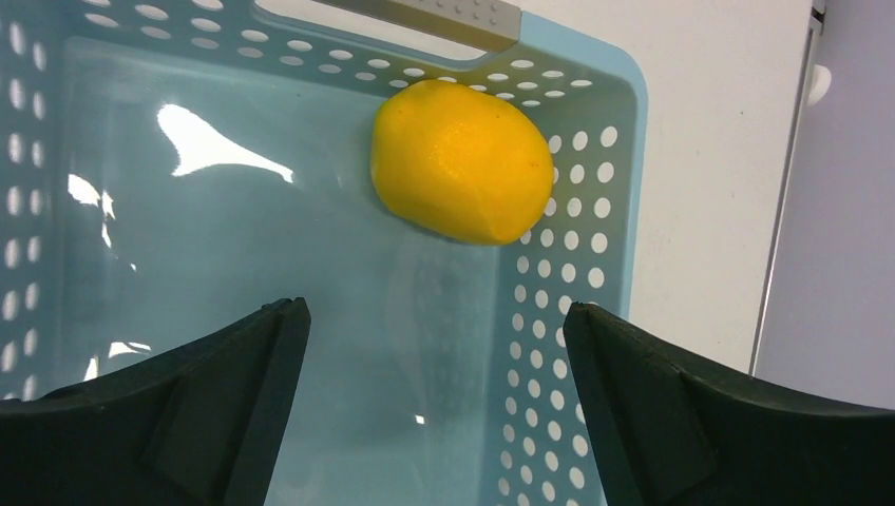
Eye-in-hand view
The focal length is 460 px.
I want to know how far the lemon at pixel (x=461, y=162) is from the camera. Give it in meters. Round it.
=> Around 0.17 meters.
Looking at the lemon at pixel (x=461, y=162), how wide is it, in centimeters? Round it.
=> Around 8 centimeters.
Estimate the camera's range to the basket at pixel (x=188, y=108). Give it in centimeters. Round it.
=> Around 18 centimeters.
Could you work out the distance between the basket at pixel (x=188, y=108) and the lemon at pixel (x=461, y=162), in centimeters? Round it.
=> Around 11 centimeters.
